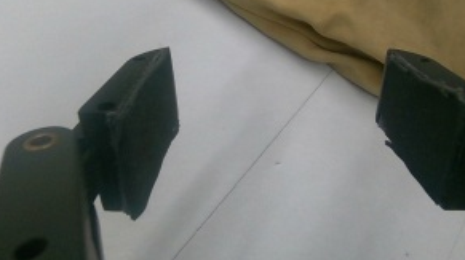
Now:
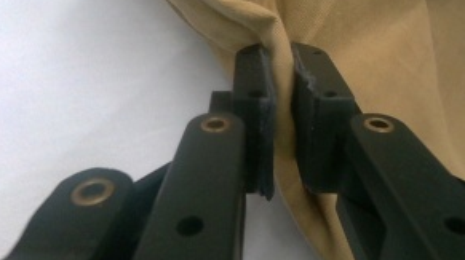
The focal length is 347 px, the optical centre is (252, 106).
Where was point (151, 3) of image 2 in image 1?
out of view
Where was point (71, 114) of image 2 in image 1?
out of view
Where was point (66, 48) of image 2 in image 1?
out of view
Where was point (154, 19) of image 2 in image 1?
out of view
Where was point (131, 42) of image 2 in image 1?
out of view
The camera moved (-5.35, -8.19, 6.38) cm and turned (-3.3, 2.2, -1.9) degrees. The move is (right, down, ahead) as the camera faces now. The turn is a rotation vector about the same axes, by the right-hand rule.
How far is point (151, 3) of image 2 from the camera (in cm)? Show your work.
Same point in image 1: out of view, so can't triangulate
Depth ≈ 13.7 cm
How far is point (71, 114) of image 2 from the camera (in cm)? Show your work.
Same point in image 1: out of view, so can't triangulate
Depth ≈ 11.5 cm
